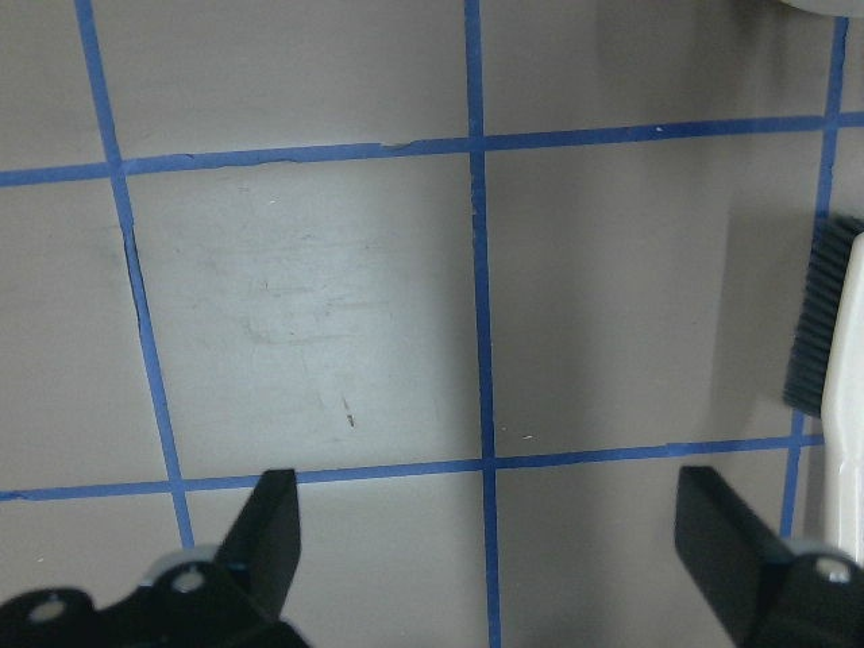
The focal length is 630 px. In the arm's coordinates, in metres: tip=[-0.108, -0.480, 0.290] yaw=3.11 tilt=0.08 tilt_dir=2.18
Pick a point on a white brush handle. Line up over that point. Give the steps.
White brush handle: at (844, 378)
Going straight down, the gripper lands at: (448, 266)
Offset right in the image ~ 0.263 m
Offset up in the image ~ -0.075 m
Image right, in the arm's axes = (cos(yaw), sin(yaw)) = (cos(3.11), sin(3.11)) = (-1.000, 0.032)
Image up, in the arm's axes = (-sin(yaw), cos(yaw)) = (-0.032, -1.000)
Move = offset right * image right + offset up * image up = 0.263 * (-1.000, 0.032) + (-0.075) * (-0.032, -1.000) = (-0.261, 0.083) m
New position = tip + move = (-0.108, -0.480) + (-0.261, 0.083) = (-0.369, -0.397) m
Length of the move = sqrt((-0.261)**2 + 0.083**2) = 0.274 m
Lined up to begin with (within 0.02 m)? 0.274 >= 0.02, so no
